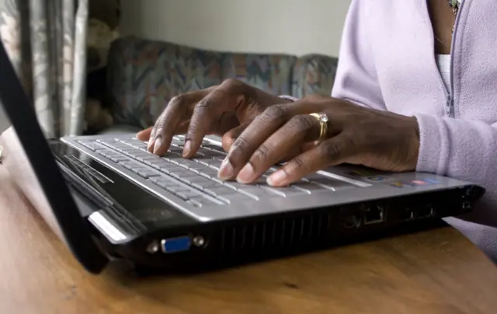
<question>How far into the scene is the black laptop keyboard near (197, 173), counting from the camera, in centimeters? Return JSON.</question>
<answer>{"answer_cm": 59.1}</answer>
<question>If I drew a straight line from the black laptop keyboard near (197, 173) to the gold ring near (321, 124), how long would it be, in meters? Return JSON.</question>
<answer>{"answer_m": 0.102}</answer>
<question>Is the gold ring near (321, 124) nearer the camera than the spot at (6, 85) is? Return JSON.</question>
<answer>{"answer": false}</answer>
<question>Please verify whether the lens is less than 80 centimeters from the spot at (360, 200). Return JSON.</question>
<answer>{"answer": true}</answer>
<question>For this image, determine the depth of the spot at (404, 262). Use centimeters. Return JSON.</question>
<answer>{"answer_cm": 51.0}</answer>
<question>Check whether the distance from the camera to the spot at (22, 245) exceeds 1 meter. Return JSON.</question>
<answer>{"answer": false}</answer>
